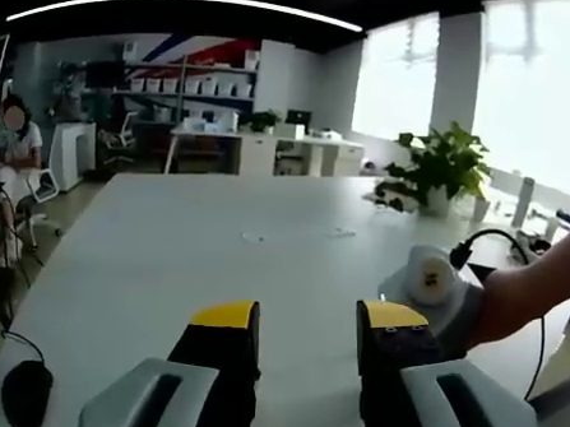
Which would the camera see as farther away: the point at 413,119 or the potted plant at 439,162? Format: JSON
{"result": "point at 413,119"}

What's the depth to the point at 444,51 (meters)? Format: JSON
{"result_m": 2.44}

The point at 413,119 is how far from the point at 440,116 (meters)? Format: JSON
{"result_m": 0.56}

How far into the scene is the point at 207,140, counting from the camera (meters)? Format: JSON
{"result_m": 5.13}

